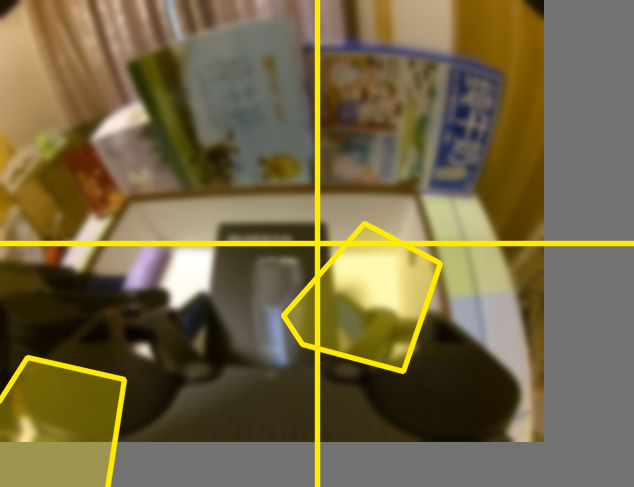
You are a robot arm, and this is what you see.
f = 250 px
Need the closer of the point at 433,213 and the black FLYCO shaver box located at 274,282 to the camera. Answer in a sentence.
That would be the black FLYCO shaver box located at 274,282.

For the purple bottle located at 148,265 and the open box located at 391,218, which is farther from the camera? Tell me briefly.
That would be the open box.

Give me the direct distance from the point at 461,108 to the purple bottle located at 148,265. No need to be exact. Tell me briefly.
About 0.41 m apart.

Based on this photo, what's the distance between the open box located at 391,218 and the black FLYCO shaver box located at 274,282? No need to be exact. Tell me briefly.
Roughly 0.17 m in a straight line.

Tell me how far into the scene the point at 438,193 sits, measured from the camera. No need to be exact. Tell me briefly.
Roughly 0.35 m.

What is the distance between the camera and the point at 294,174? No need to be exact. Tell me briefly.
Looks like 0.35 m.

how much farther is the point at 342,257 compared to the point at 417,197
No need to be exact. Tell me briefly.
The point at 342,257 is 0.10 m farther back.

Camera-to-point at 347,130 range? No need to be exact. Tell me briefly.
Estimated at 0.32 m.

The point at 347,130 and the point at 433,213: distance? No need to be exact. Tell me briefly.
Looks like 0.18 m.

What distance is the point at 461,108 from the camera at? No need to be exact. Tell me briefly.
That's 0.24 m.

